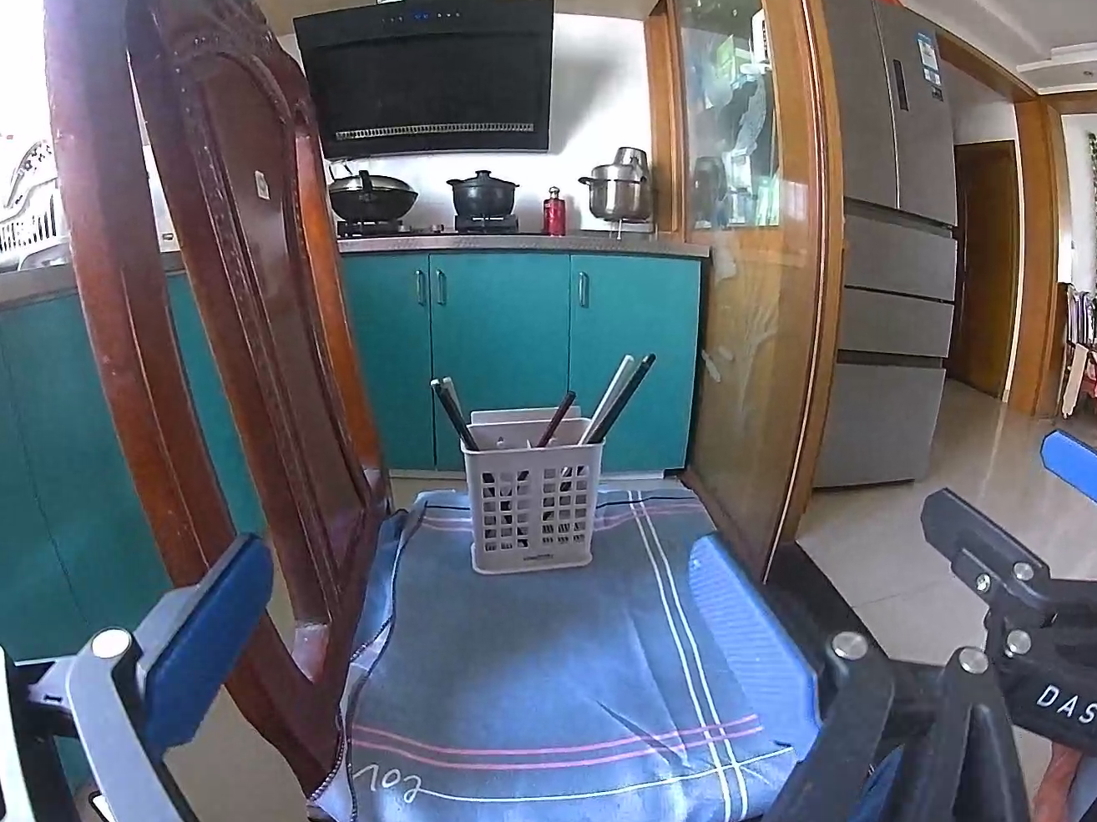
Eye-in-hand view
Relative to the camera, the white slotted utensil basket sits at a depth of 51.4 cm.
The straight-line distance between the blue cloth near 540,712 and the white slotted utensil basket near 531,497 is 22.1 cm.
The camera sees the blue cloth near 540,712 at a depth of 34.8 cm.
